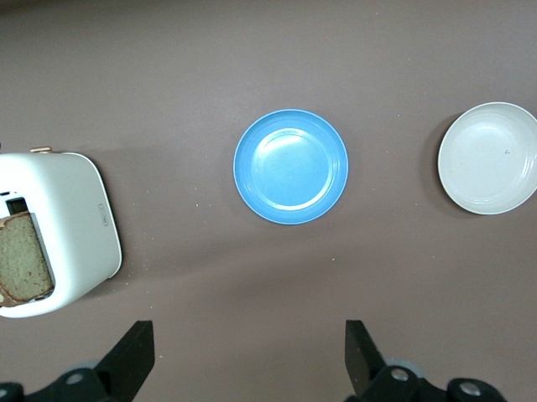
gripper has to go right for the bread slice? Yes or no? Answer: no
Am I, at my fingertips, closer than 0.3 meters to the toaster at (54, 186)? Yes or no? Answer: no
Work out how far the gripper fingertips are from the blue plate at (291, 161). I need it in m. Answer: About 0.434 meters from the blue plate.
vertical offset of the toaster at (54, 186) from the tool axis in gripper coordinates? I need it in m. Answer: Move the gripper 0.063 meters up.
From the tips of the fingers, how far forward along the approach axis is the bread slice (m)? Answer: The bread slice is 0.242 meters ahead.
